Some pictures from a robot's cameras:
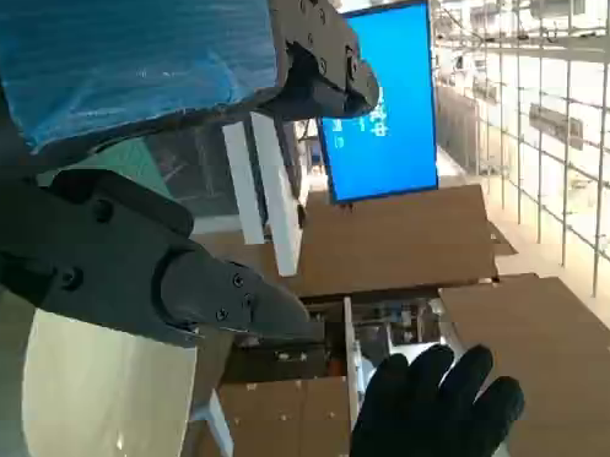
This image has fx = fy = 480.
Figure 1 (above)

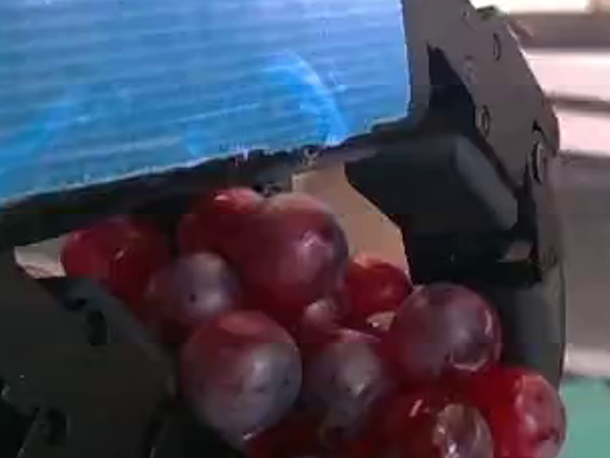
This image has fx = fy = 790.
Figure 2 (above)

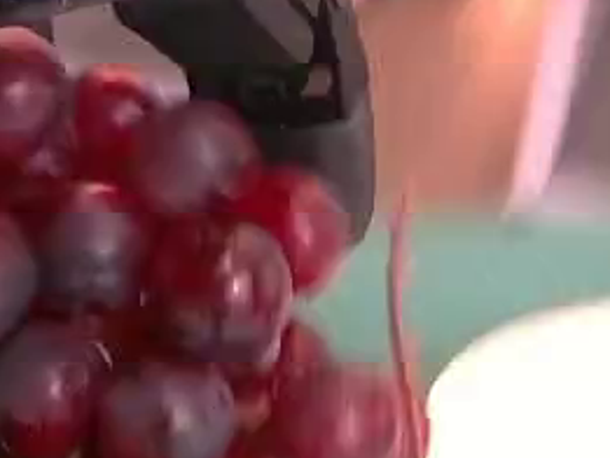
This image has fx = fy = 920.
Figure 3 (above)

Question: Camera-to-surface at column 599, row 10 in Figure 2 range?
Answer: 1.45 m

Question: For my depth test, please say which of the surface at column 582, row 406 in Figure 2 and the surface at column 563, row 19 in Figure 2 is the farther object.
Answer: the surface at column 563, row 19 in Figure 2

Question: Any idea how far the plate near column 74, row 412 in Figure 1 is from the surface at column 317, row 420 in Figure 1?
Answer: 2.54 m

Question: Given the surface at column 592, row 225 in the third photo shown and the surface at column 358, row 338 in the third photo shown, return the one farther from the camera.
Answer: the surface at column 592, row 225 in the third photo shown

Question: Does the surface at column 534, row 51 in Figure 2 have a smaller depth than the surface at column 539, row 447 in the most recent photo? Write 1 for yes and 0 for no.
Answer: 0

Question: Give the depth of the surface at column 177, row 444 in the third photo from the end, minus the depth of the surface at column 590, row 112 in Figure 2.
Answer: -0.82 m

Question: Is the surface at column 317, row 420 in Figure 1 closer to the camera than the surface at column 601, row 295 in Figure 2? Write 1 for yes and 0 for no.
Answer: 0

